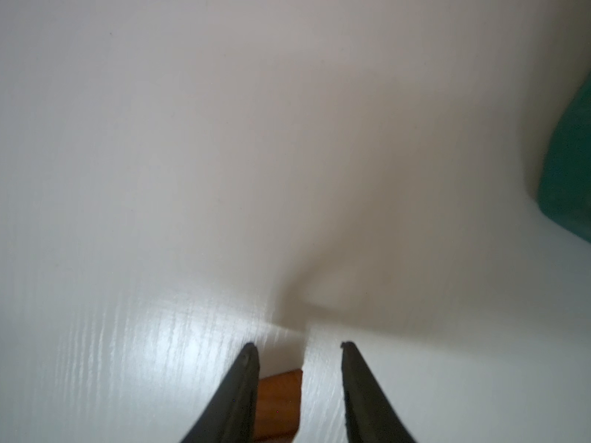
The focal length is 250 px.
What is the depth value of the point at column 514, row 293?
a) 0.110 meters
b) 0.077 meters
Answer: a
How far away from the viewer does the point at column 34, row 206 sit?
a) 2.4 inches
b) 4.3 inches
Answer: b
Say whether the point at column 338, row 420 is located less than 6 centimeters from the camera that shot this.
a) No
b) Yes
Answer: a
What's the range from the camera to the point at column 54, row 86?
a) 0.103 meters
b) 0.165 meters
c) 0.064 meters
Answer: a
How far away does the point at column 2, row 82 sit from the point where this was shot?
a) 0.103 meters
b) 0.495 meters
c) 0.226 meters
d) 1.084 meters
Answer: a
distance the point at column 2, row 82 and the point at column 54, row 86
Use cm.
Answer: 2.2 centimeters.
